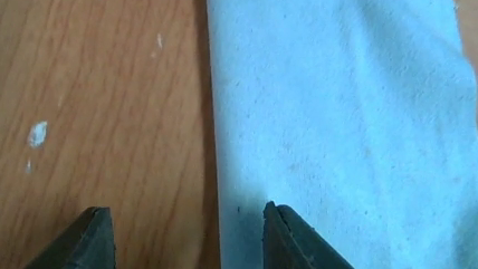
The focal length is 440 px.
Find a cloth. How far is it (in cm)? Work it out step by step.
Pixel: (345, 80)
Edge pixels: (211, 53), (459, 37)
Size in the image = sqrt((459 - 211)^2 + (53 - 37)^2) = 249 px
Actual size: about 6.7 cm
Distance = focal length * actual size / size in the image = 440 * 6.7 / 249 = 11.8 cm
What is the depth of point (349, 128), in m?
0.109
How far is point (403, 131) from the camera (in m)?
0.110
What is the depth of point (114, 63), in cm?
10.8
